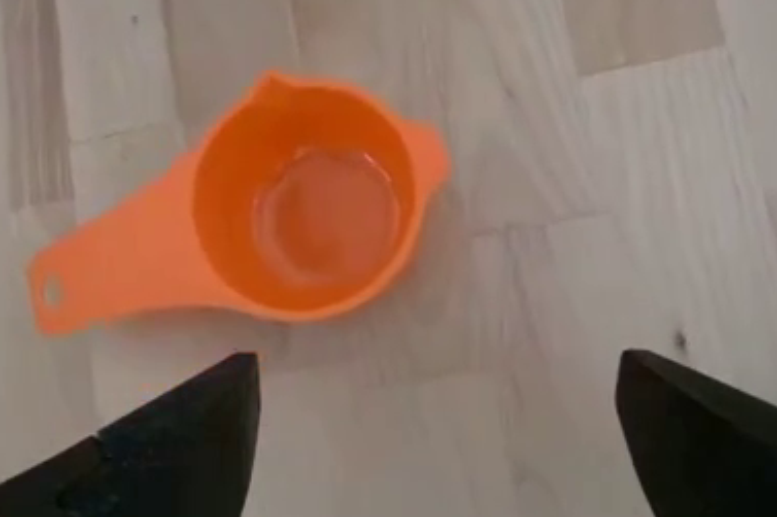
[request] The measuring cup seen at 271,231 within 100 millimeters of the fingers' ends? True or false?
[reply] false
